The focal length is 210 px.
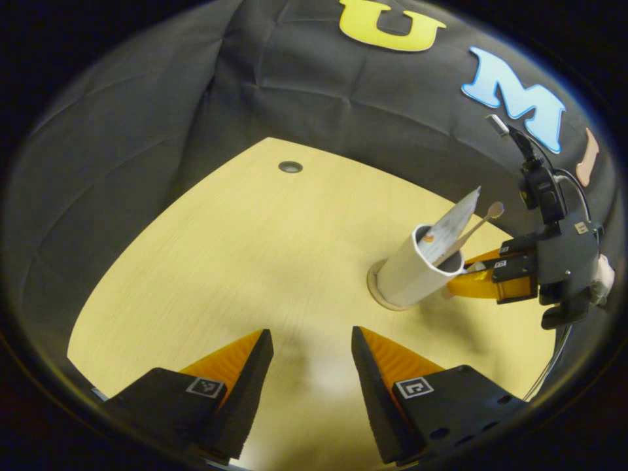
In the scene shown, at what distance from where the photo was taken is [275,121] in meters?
0.620

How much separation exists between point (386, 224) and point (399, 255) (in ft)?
0.608

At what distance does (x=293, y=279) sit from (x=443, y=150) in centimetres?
60.5

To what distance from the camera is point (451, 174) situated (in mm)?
540

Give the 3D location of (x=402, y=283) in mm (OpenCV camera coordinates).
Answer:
(121, 74, 258)

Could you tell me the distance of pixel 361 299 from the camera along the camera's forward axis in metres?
0.307

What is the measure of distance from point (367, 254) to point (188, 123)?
84.0cm

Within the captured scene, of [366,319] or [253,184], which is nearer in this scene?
[366,319]

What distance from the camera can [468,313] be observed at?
31.5 cm

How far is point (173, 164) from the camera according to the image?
65.4 centimetres

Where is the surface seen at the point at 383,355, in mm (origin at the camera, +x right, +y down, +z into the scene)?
(43, 83, 102)

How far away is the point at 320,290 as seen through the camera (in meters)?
0.306

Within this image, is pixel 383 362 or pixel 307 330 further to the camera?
pixel 307 330

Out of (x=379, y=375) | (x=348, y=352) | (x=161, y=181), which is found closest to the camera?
(x=379, y=375)

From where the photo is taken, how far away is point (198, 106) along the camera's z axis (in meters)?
0.574

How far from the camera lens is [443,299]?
0.331 meters

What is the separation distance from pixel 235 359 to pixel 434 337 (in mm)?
336

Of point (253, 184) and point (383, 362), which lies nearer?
point (383, 362)

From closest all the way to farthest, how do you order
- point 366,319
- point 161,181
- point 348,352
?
point 348,352 < point 366,319 < point 161,181

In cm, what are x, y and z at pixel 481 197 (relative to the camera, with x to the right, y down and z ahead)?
(57.7, -15.2, 52.8)

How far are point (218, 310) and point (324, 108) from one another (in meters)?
0.667

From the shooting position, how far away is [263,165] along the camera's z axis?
485mm

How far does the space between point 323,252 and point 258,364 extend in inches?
10.45
